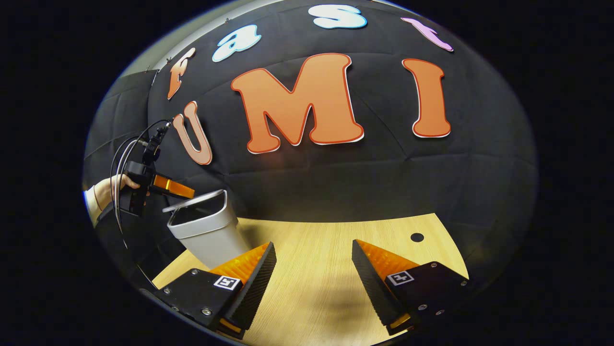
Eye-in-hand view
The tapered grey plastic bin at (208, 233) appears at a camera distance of 35.8 centimetres.
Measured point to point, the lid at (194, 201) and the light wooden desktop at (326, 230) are 58.0 centimetres apart.
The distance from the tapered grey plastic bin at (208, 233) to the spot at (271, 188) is 33.3 centimetres.
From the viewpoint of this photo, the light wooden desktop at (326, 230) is 65.0 centimetres away.
